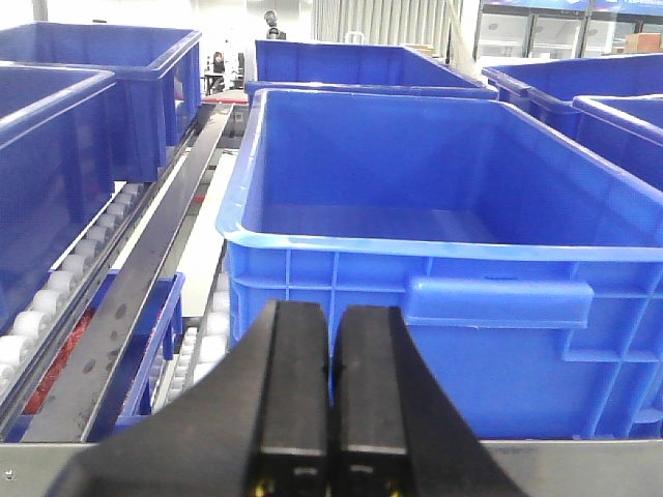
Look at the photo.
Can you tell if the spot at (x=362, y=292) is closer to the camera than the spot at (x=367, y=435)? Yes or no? no
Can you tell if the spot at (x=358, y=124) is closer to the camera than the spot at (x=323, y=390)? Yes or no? no
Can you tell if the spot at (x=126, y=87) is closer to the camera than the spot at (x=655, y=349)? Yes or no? no
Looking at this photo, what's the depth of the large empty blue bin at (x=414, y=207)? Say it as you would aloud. twenty-seven inches
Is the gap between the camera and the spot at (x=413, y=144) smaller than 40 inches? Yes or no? yes
